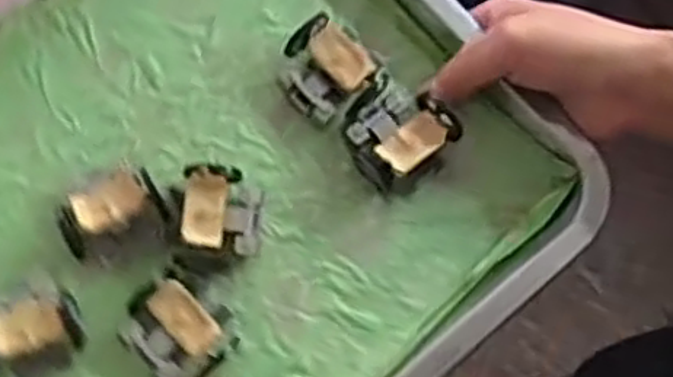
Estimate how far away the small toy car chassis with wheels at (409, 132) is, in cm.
43.1
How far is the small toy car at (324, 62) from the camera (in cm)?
43.8
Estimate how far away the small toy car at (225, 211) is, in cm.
41.9
